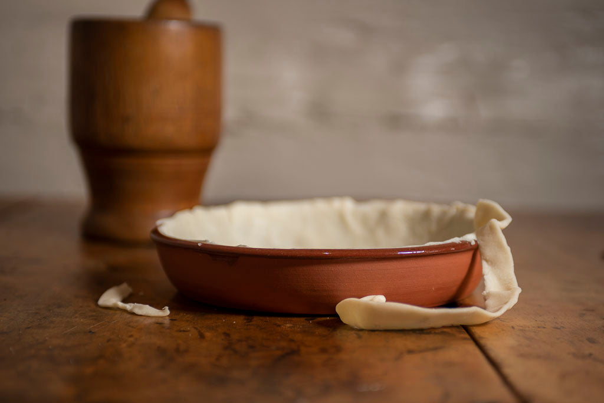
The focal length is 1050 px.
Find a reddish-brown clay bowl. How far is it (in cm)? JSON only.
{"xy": [318, 273], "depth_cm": 66.8}
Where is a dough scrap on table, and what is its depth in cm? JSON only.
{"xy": [131, 307], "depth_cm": 71.3}
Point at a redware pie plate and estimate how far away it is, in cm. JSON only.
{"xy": [327, 265], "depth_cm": 66.5}
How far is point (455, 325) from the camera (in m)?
0.683
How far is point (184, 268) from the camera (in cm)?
71.0
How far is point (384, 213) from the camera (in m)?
0.841
